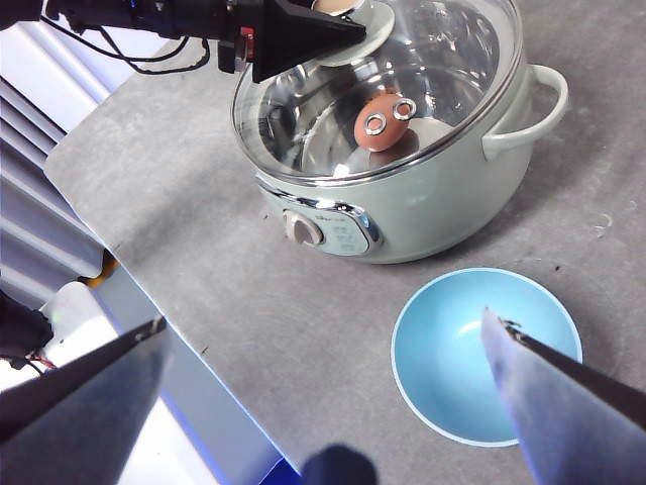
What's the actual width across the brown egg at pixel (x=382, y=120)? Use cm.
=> 3.6 cm wide.
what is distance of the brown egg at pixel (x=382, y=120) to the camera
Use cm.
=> Somewhere near 31.4 cm.
